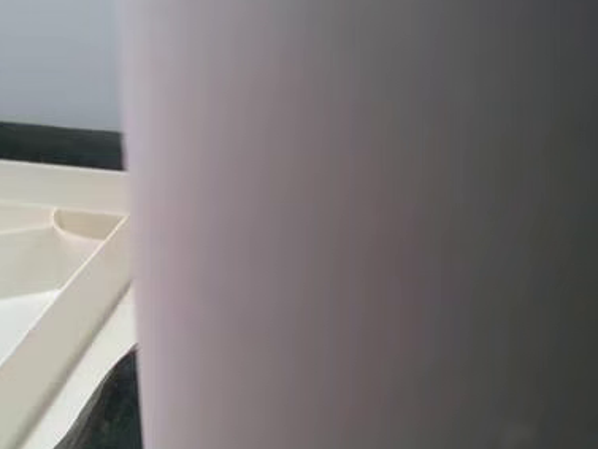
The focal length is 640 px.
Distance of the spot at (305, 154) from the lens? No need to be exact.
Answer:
about 5 cm
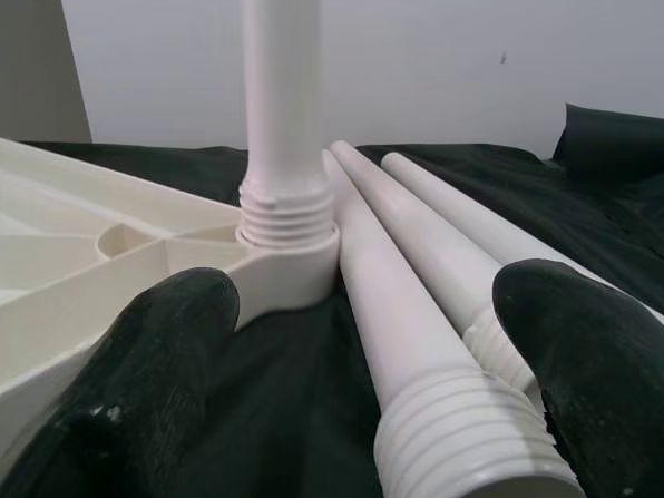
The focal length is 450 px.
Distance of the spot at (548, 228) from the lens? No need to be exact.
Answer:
about 26 cm
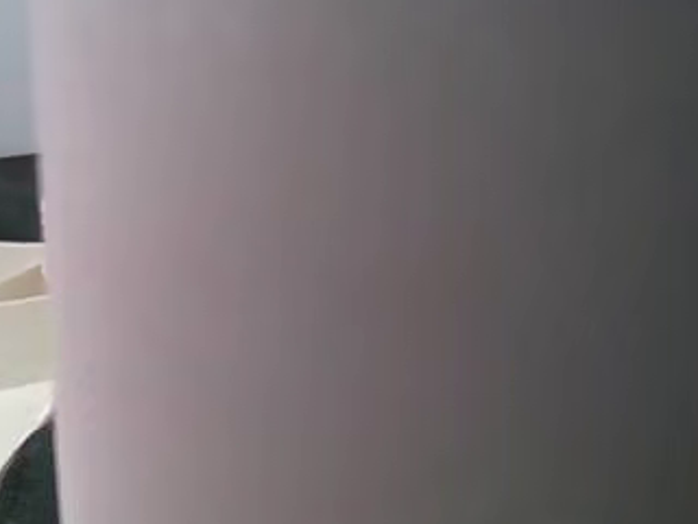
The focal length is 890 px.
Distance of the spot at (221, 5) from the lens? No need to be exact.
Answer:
about 5 cm
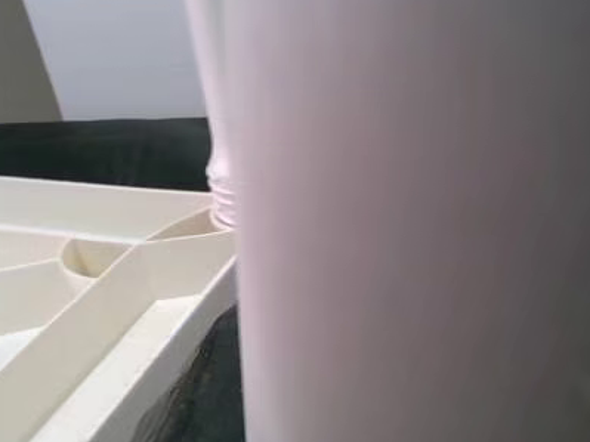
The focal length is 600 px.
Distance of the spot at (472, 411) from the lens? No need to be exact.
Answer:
about 6 cm
